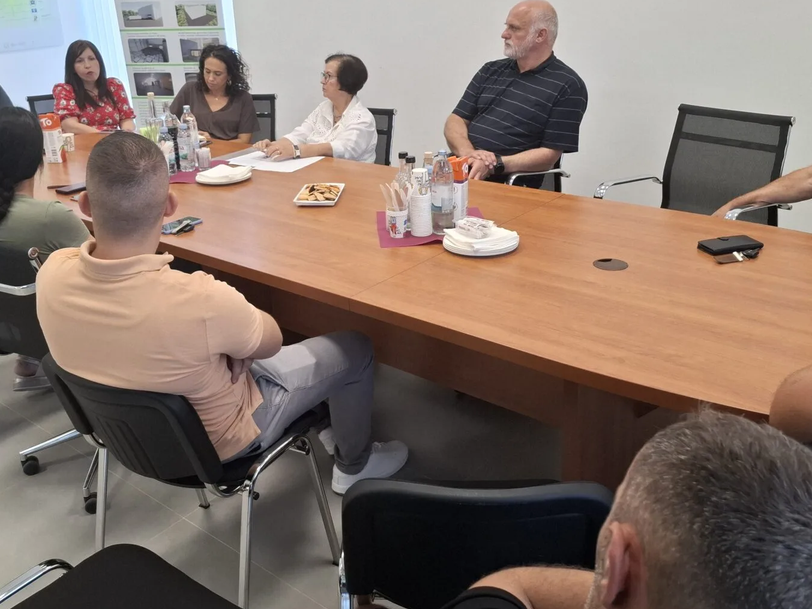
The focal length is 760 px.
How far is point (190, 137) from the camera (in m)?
3.620
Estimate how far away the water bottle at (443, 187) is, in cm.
256.4
